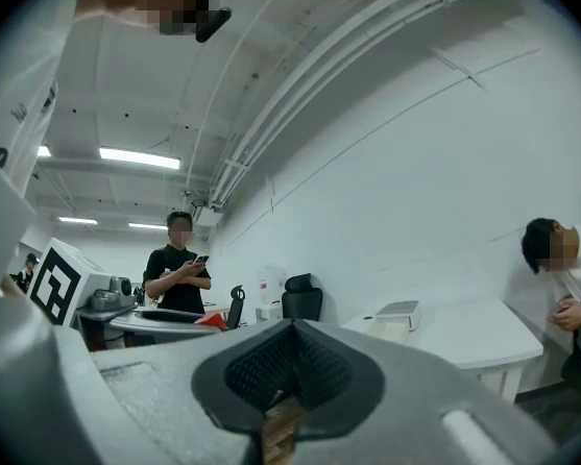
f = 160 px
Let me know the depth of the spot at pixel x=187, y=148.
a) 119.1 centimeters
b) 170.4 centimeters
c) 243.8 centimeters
c
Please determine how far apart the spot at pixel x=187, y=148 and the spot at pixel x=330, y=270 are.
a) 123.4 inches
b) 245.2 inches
a
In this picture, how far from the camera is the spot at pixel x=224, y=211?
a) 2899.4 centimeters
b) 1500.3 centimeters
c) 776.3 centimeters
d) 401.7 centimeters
d
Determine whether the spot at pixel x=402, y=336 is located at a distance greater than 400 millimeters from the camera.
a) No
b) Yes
b
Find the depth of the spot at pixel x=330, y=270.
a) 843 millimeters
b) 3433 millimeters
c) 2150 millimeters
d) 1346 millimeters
d
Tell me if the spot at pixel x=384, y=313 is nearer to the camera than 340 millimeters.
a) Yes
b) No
b
